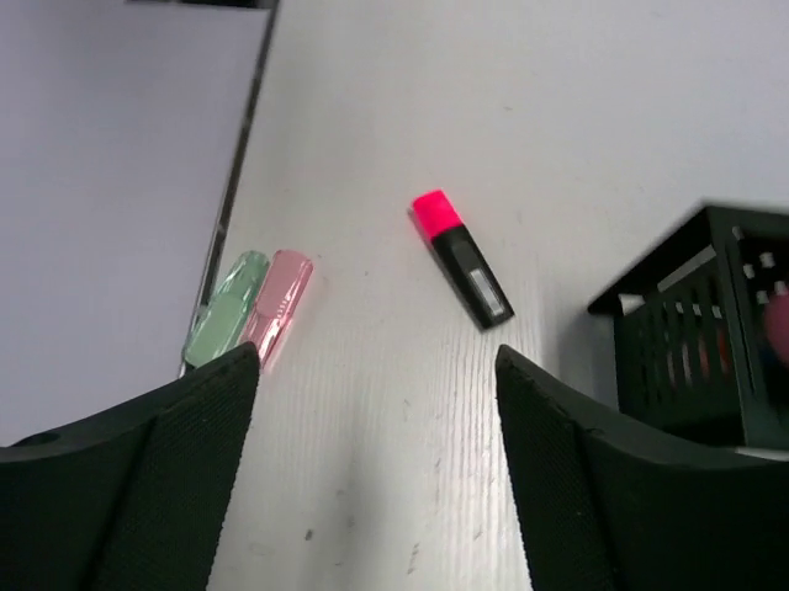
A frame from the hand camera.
open gripper how much for the pink cap at [437, 216]? Use inches. 1.0
which one is more distant the black bin at [703, 378] or the marker at [459, 253] marker
How wide is the marker at [459, 253] from the gripper's point of view? Use inches. 1.0
longest dimension the marker at [459, 253]
Use inches. 4.1
